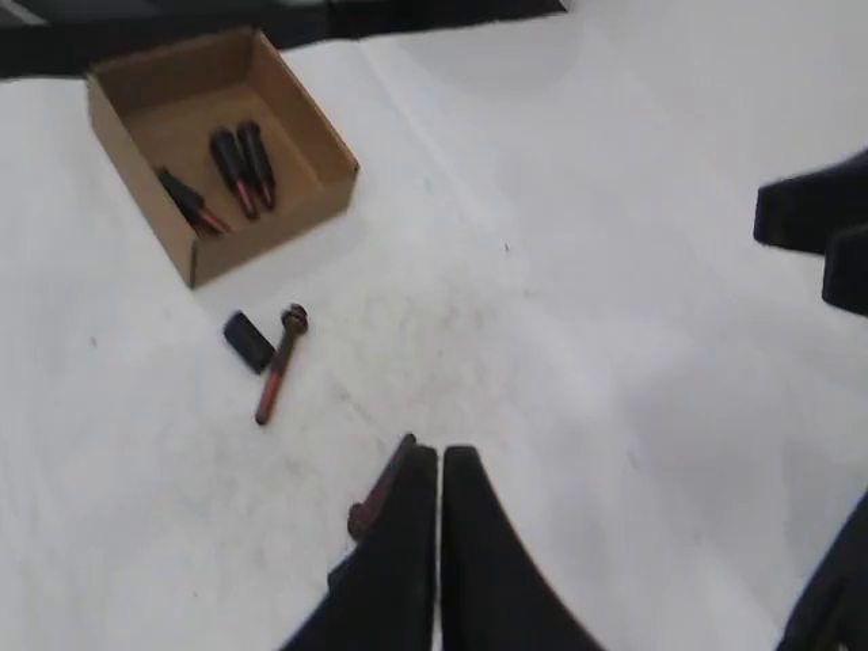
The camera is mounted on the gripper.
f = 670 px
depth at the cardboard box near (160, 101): 46 centimetres
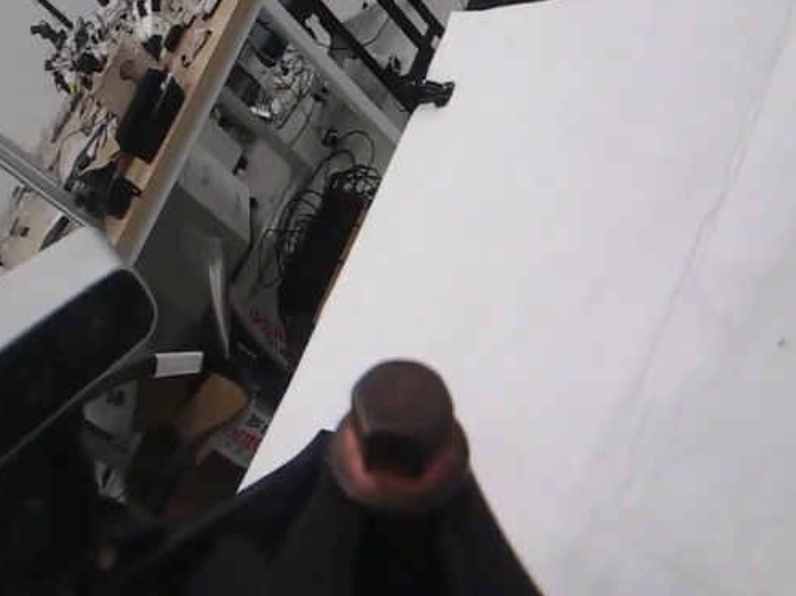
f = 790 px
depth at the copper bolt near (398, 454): 9 centimetres
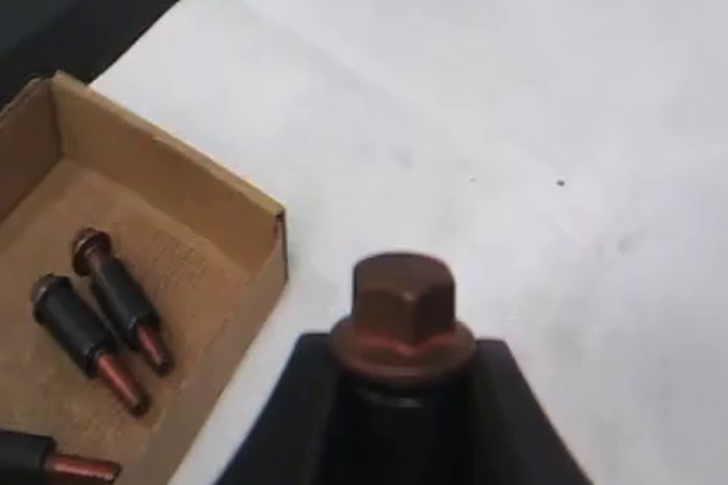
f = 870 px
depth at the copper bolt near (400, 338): 10 centimetres
